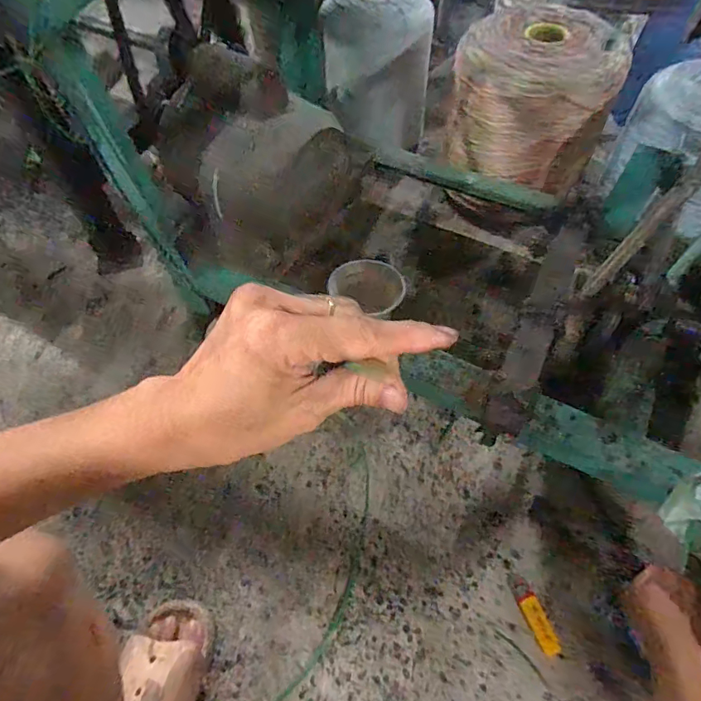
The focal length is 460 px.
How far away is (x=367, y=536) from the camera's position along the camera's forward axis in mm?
641

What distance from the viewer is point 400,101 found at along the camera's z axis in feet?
2.977

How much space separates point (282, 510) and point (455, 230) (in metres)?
0.602

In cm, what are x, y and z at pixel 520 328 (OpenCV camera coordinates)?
(26.2, -3.4, 71.6)

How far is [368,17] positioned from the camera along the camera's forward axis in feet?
2.726

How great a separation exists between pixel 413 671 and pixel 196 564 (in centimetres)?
30.7

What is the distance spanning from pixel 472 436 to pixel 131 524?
50.6cm

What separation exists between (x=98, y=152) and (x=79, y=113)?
4.1 cm

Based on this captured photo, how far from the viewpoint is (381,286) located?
781mm

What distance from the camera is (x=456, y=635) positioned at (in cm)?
57.6

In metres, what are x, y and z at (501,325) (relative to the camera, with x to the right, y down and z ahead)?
(0.242, -0.040, 0.746)

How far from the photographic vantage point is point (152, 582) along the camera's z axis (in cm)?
62.5

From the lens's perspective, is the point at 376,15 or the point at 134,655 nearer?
the point at 134,655

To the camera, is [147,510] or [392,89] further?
[392,89]

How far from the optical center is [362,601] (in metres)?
0.601

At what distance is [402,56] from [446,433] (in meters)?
0.681

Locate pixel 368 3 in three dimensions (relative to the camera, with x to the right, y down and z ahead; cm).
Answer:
(3.2, -62.0, 82.6)

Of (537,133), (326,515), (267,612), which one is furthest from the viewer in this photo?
(537,133)

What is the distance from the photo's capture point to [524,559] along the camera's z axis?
2.001ft

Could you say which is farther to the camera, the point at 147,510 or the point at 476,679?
the point at 147,510

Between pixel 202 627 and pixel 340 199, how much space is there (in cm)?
75.7

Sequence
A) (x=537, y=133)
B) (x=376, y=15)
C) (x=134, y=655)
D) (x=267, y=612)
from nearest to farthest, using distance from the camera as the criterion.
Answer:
1. (x=134, y=655)
2. (x=267, y=612)
3. (x=537, y=133)
4. (x=376, y=15)

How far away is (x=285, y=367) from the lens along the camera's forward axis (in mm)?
185
